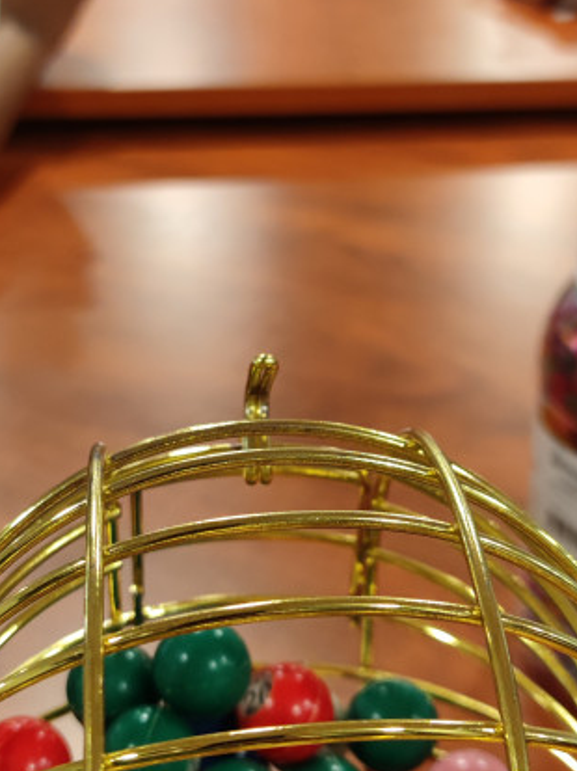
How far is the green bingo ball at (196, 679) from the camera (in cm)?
38.4
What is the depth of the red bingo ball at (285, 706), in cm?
39.9
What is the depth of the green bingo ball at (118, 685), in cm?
39.9
